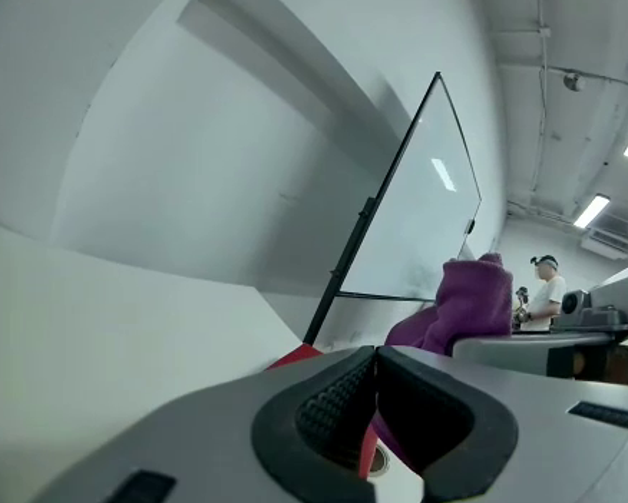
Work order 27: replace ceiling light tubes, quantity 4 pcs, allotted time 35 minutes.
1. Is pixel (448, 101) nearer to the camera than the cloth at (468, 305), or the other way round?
The cloth at (468, 305).
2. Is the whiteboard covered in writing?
No, the whiteboard looks blank.
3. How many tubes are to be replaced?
4 pcs
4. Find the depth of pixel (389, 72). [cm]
63 cm.
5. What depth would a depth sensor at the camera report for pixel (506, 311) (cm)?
10 cm.
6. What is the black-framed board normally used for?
Writing and drawing with markers
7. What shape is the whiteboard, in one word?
Rectangular
